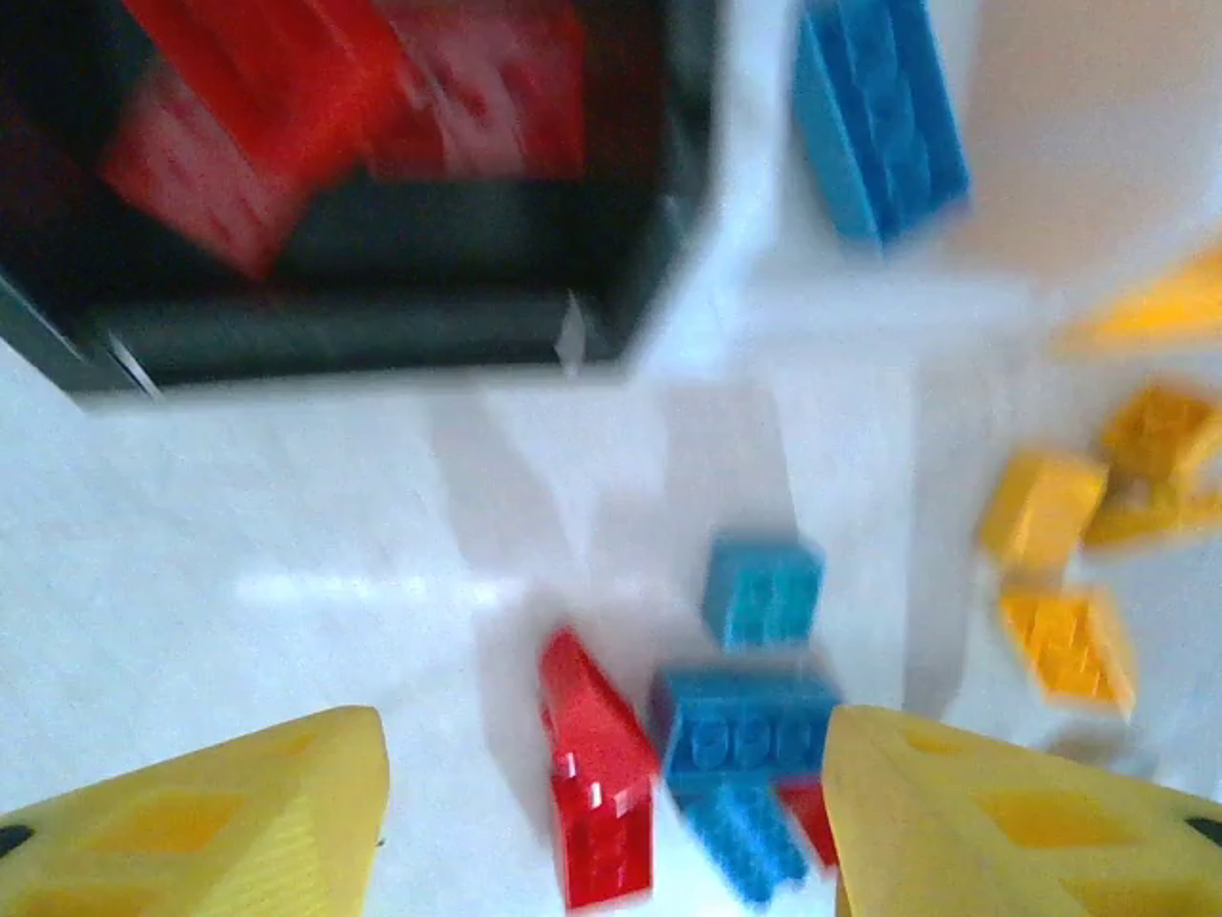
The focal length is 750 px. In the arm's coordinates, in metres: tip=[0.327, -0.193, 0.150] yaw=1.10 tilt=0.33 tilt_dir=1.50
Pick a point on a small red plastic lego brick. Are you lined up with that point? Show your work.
Small red plastic lego brick: pixel (604, 753)
Going straight down, the gripper lands at: (462, 442)
Error right in the picture ≈ 0.032 m
Error up in the picture ≈ -0.092 m
Picture right, in the arm's axes = (cos(yaw), sin(yaw)) = (cos(1.10), sin(1.10)) = (0.454, 0.891)
Picture up, in the arm's axes = (-sin(yaw), cos(yaw)) = (-0.891, 0.454)
Move = error right * picture right + error up * picture up = 0.032 * (0.454, 0.891) + (-0.092) * (-0.891, 0.454) = (0.097, -0.013) m
New position = tip + move = (0.327, -0.193) + (0.097, -0.013) = (0.424, -0.206) m
Length of the move = sqrt(0.097^2 + (-0.013)^2) = 0.098 m
Lined up (within 0.02 m)? 0.098 >= 0.02, so no
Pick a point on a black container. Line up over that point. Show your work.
Black container: pixel (430, 272)
Going straight down, the gripper lands at: (462, 442)
Error right in the picture ≈ -0.005 m
Error up in the picture ≈ 0.048 m
Picture right, in the arm's axes = (cos(yaw), sin(yaw)) = (cos(1.10), sin(1.10)) = (0.454, 0.891)
Picture up, in the arm's axes = (-sin(yaw), cos(yaw)) = (-0.891, 0.454)
Move = error right * picture right + error up * picture up = -0.005 * (0.454, 0.891) + 0.048 * (-0.891, 0.454) = (-0.045, 0.017) m
New position = tip + move = (0.327, -0.193) + (-0.045, 0.017) = (0.282, -0.176) m
Length of the move = sqrt((-0.045)^2 + 0.017^2) = 0.048 m
Lined up before the move (within 0.02 m)? 0.048 >= 0.02, so no
